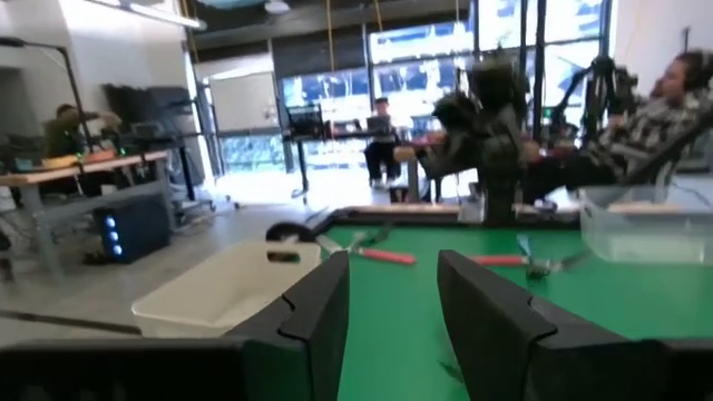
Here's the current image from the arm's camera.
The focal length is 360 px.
**Question:** Does the TCP fall short of the white bin @ (206, 301) after 20 inches along its heading?
**Answer:** no

**Question:** What vertical offset, in the gripper frame, lies between the white bin @ (206, 301) and the gripper's approach axis? No need to be exact.
**Answer:** 9 inches down

**Question:** The white bin @ (206, 301), relative to the gripper: left side or right side?
**Answer:** left

